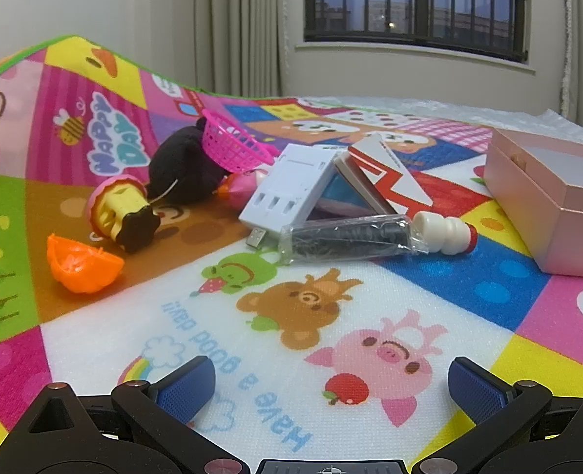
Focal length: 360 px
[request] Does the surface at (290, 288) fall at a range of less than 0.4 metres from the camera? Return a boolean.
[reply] True
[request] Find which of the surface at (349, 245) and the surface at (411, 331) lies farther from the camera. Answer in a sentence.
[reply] The surface at (349, 245) is further.
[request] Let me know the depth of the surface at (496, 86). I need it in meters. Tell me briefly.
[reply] Depth: 1.851 metres.
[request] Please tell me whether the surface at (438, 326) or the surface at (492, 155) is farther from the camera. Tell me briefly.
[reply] Farther: the surface at (492, 155)
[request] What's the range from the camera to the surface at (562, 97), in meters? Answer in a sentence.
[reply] It's about 1.733 metres away.
